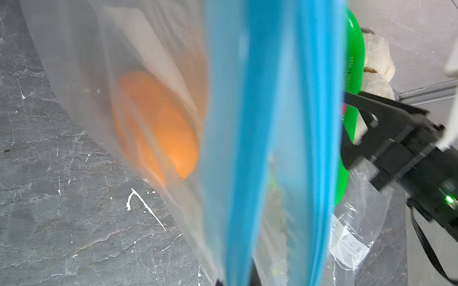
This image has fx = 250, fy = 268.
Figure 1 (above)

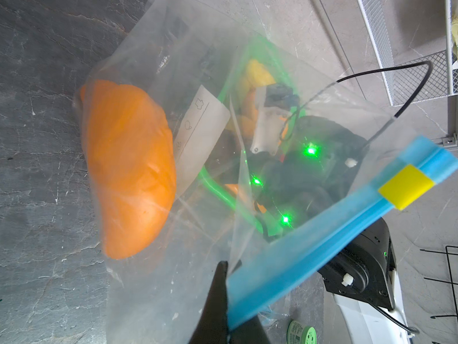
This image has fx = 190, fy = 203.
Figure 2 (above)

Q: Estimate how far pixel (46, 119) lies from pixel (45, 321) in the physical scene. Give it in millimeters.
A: 224
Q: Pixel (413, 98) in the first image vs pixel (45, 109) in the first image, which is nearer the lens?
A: pixel (45, 109) in the first image
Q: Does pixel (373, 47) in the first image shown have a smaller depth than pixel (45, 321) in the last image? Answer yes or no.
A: no
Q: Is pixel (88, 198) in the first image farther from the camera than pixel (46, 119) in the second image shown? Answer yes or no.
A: yes
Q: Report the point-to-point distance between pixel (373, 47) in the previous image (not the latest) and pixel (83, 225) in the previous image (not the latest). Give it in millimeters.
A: 604
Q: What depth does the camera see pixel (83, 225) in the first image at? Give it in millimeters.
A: 298
